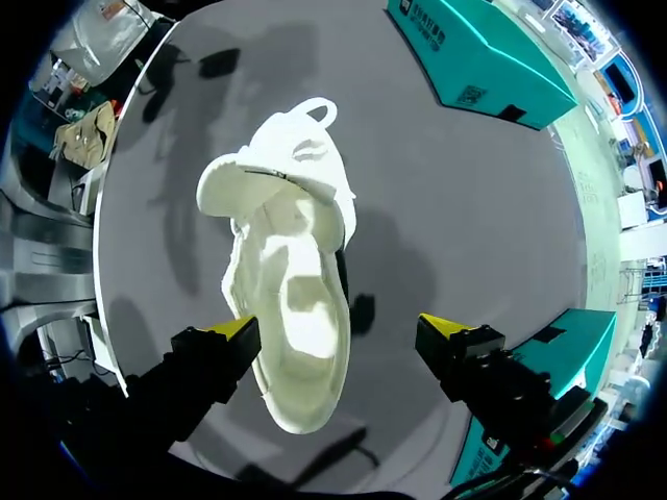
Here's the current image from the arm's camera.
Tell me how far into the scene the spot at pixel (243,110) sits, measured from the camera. 9.9 inches
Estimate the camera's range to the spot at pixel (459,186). 10.0 inches
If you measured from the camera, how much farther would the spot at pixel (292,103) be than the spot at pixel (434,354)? 6.6 inches
